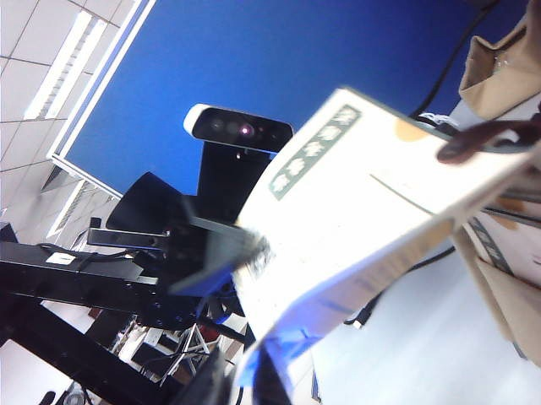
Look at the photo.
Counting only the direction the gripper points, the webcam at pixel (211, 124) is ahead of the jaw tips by 185 millimeters.
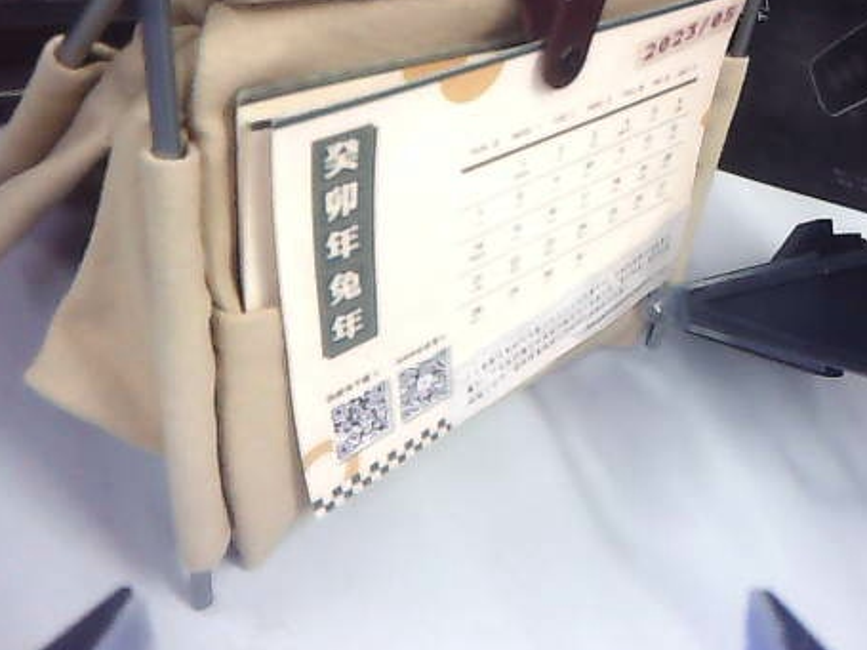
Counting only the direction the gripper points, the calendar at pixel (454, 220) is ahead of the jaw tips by 113 millimeters.
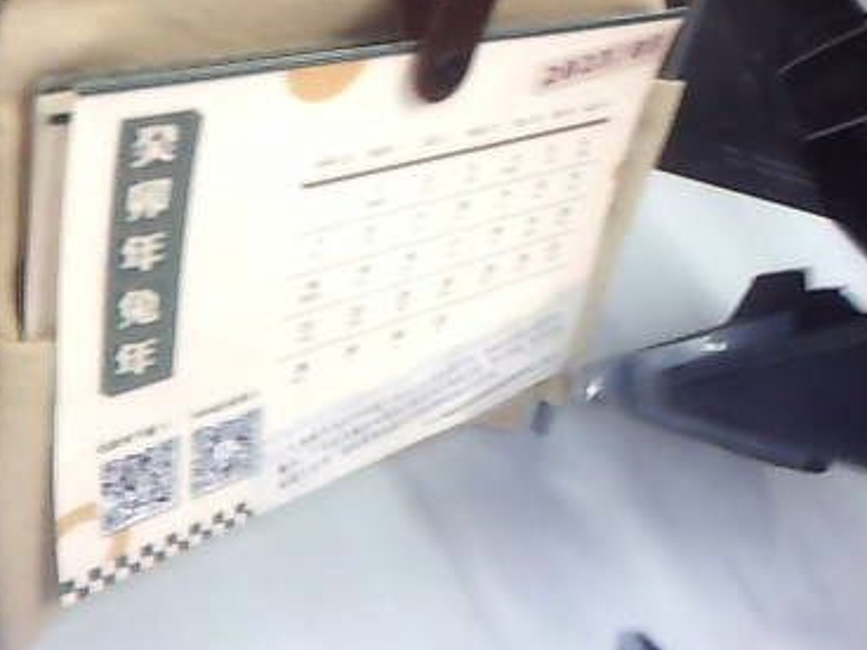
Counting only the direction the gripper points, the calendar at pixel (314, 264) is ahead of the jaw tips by 124 millimeters.
